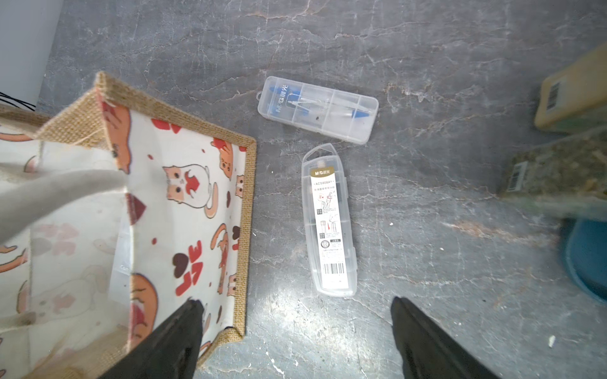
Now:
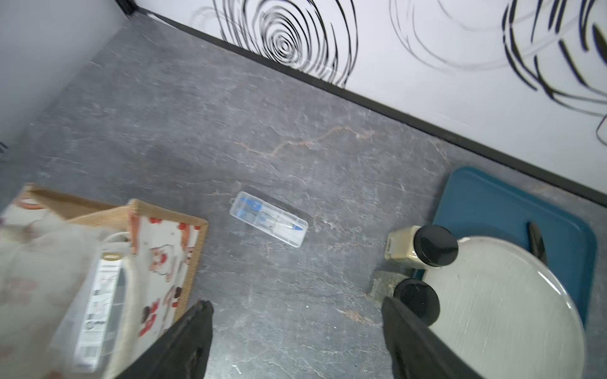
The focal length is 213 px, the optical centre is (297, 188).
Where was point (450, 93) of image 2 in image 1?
out of view
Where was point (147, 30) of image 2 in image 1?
out of view
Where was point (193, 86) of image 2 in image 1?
out of view
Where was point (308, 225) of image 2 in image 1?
[379, 105]
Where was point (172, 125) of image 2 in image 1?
[168, 21]
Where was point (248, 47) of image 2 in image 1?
out of view
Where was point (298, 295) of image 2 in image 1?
[375, 210]
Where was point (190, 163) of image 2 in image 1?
[198, 64]
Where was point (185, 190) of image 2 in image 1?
[200, 102]
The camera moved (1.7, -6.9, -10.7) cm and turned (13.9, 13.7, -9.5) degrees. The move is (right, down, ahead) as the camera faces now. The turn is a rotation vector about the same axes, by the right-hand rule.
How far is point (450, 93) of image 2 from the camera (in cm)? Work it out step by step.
In image 1: out of view, so can't triangulate
Depth by eye ~ 35.6 cm
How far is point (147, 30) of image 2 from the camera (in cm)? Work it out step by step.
In image 1: out of view, so can't triangulate
Depth by eye ~ 48.6 cm
